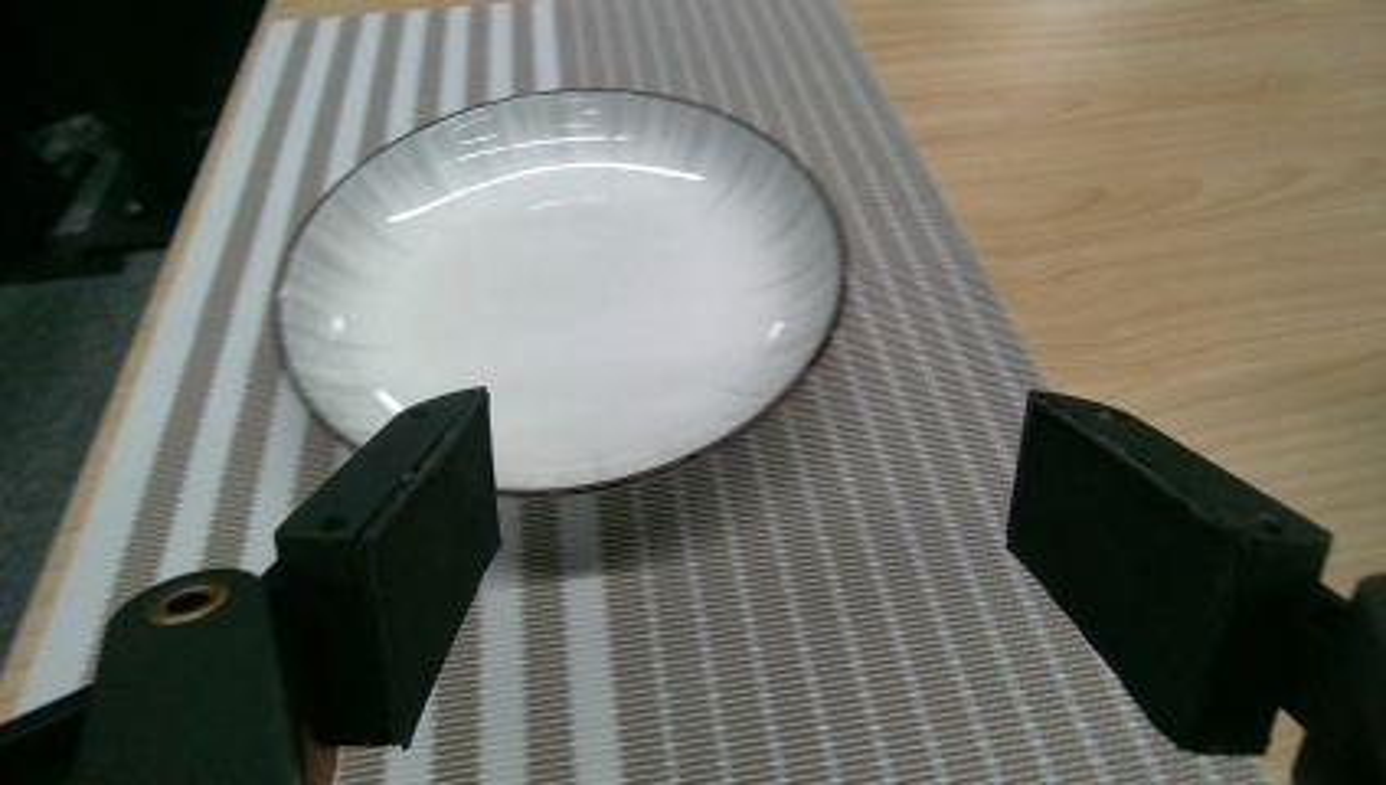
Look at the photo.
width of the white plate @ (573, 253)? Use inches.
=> 7 in
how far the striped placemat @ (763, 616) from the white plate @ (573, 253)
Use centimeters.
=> 15 cm
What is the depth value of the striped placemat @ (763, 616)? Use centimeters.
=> 19 cm
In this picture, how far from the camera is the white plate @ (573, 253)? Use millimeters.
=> 262 mm
